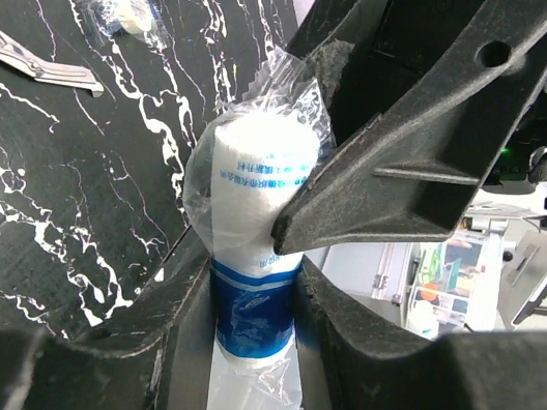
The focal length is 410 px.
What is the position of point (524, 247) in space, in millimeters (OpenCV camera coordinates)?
(532, 91, 871)

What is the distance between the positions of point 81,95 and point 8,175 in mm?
77

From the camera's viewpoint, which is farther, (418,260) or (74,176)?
(418,260)

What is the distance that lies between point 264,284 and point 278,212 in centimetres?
2.3

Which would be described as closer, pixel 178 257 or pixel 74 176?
pixel 74 176

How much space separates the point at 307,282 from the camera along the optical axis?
0.362ft

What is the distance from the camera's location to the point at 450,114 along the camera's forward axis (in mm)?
132

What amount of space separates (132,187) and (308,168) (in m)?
0.257

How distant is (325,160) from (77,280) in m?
0.243

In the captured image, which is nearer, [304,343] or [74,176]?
[304,343]

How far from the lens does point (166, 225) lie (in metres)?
0.372

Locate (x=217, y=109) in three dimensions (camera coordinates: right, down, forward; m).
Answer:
(-0.061, -0.103, 0.438)

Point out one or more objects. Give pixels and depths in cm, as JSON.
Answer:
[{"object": "small wrapped roll", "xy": [126, 9], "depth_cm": 28.6}]

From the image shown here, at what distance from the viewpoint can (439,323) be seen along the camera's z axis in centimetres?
72.0

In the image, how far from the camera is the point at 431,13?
0.480ft

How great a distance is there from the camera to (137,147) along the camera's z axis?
1.089ft

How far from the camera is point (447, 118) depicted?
13.1 cm

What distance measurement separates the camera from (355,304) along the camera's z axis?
9.5 cm
